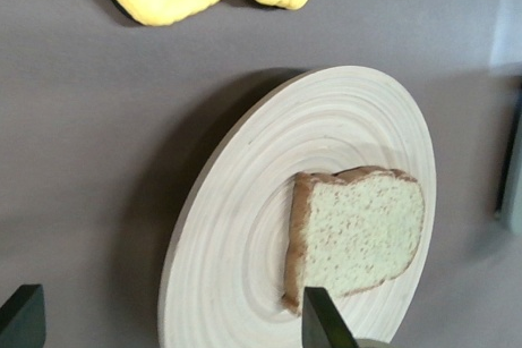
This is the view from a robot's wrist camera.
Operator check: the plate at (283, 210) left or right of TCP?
Right.

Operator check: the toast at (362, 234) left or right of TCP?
Right.

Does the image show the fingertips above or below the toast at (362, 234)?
Below.

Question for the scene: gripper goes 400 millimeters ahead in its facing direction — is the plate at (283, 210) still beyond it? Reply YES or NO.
NO.

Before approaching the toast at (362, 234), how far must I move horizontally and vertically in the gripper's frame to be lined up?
Right: 14.7 centimeters / down: 2.9 centimeters.

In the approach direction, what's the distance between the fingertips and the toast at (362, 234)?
20.3 centimeters.

